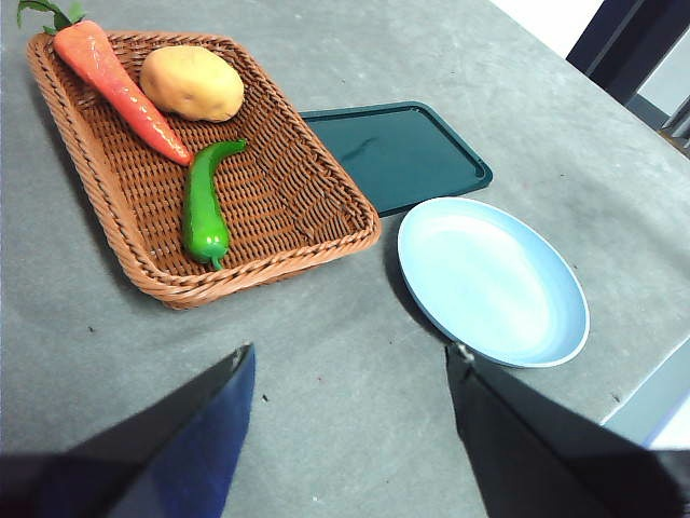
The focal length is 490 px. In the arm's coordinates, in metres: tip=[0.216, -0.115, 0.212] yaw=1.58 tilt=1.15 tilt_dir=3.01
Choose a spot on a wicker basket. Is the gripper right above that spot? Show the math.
Wicker basket: pixel (130, 231)
Where the gripper would land: below the picture
Offset right in the picture ≈ -0.105 m
Offset up in the picture ≈ 0.152 m
Picture right, in the arm's axes = (cos(yaw), sin(yaw)) = (cos(1.58), sin(1.58)) = (-0.009, 1.000)
Picture up, in the arm's axes = (-sin(yaw), cos(yaw)) = (-1.000, -0.009)
Move = offset right × picture right + offset up × picture up = -0.105 × (-0.009, 1.000) + 0.152 × (-1.000, -0.009) = (-0.151, -0.106) m
Goal = tip + move = (0.216, -0.115) + (-0.151, -0.106) = (0.065, -0.221) m
Length of the move = √((-0.151)² + (-0.106)²) = 0.184 m
Lined up (within 0.02 m)? 0.184 ≥ 0.02, so no
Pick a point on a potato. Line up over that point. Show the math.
Potato: pixel (192, 82)
Where the gripper would land: below the picture
Offset right in the picture ≈ -0.108 m
Offset up in the picture ≈ 0.337 m
Picture right, in the arm's axes = (cos(yaw), sin(yaw)) = (cos(1.58), sin(1.58)) = (-0.009, 1.000)
Picture up, in the arm's axes = (-sin(yaw), cos(yaw)) = (-1.000, -0.009)
Move = offset right × picture right + offset up × picture up = -0.108 × (-0.009, 1.000) + 0.337 × (-1.000, -0.009) = (-0.336, -0.111) m
Goal = tip + move = (0.216, -0.115) + (-0.336, -0.111) = (-0.120, -0.226) m
Length of the move = √((-0.336)² + (-0.111)²) = 0.354 m
Lined up before moving (within 0.02 m)? 0.354 ≥ 0.02, so no
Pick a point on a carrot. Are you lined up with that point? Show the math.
Carrot: pixel (116, 85)
Where the gripper would land: below the picture
Offset right in the picture ≈ -0.159 m
Offset up in the picture ≈ 0.302 m
Picture right, in the arm's axes = (cos(yaw), sin(yaw)) = (cos(1.58), sin(1.58)) = (-0.009, 1.000)
Picture up, in the arm's axes = (-sin(yaw), cos(yaw)) = (-1.000, -0.009)
Move = offset right × picture right + offset up × picture up = -0.159 × (-0.009, 1.000) + 0.302 × (-1.000, -0.009) = (-0.301, -0.162) m
Goal = tip + move = (0.216, -0.115) + (-0.301, -0.162) = (-0.085, -0.277) m
Length of the move = √((-0.301)² + (-0.162)²) = 0.342 m
Lined up (within 0.02 m)? 0.342 ≥ 0.02, so no
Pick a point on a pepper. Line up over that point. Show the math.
Pepper: pixel (203, 206)
Where the gripper would land: below the picture
Offset right in the picture ≈ -0.071 m
Offset up in the picture ≈ 0.213 m
Picture right, in the arm's axes = (cos(yaw), sin(yaw)) = (cos(1.58), sin(1.58)) = (-0.009, 1.000)
Picture up, in the arm's axes = (-sin(yaw), cos(yaw)) = (-1.000, -0.009)
Move = offset right × picture right + offset up × picture up = -0.071 × (-0.009, 1.000) + 0.213 × (-1.000, -0.009) = (-0.212, -0.073) m
Goal = tip + move = (0.216, -0.115) + (-0.212, -0.073) = (0.004, -0.188) m
Length of the move = √((-0.212)² + (-0.073)²) = 0.224 m
Lined up before moving (within 0.02 m)? 0.224 ≥ 0.02, so no
